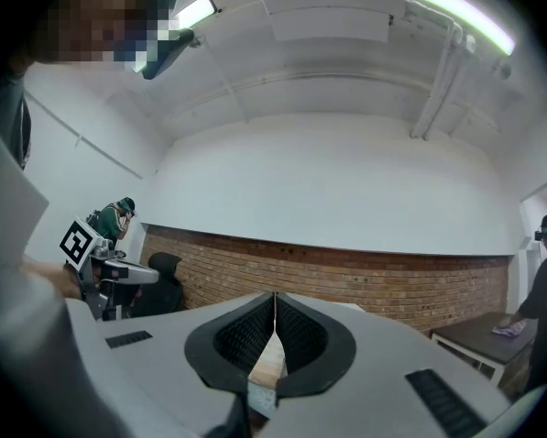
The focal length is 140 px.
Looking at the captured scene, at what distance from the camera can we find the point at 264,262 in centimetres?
124.8

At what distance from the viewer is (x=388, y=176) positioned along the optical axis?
1069 mm

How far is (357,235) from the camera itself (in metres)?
0.98

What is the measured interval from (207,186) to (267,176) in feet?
2.42

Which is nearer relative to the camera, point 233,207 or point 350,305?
point 350,305

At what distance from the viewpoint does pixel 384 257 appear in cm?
98.8

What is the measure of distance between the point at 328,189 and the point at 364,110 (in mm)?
1384

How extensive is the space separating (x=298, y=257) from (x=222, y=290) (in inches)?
32.52

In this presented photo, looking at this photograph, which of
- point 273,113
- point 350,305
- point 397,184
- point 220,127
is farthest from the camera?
point 220,127

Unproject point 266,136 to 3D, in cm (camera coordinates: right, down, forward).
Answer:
(-9.7, -104.2, 159.7)

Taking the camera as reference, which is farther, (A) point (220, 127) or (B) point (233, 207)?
(A) point (220, 127)

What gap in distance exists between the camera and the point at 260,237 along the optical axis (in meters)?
1.18

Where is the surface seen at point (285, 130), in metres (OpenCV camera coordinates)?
(0.141, -1.100, 1.555)

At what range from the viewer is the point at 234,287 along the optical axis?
1.24m

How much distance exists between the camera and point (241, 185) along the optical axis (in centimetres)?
141.5

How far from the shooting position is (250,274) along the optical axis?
1.24m

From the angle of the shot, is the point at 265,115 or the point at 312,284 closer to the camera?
the point at 312,284

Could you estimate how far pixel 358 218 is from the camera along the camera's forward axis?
3.358 feet

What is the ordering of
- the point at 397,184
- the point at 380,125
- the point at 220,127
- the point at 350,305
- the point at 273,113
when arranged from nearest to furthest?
the point at 350,305 → the point at 397,184 → the point at 380,125 → the point at 273,113 → the point at 220,127

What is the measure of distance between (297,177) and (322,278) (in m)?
0.94

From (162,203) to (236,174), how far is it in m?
1.24

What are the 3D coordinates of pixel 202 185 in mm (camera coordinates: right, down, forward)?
(-874, -411, 1577)

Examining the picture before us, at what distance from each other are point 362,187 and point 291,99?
4.687 ft
